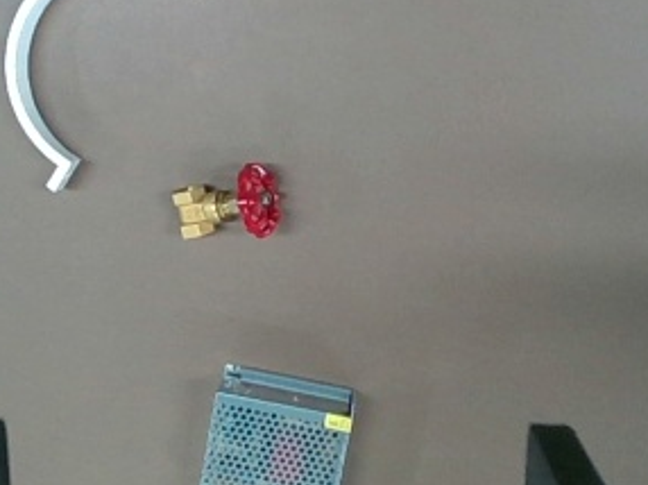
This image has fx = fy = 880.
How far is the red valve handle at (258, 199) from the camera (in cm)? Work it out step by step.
Actual span ≈ 5.1 cm
Endpoints: (254, 163), (263, 237)
Span in the image = √((263 − 254)² + (237 − 163)²) = 75 px
Depth = focal length × actual span ÷ span in the image = 880 × 5.1 ÷ 75 = 59.8 cm
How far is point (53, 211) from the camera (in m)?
0.65
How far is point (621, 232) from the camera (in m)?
0.63
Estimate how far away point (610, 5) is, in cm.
61.3
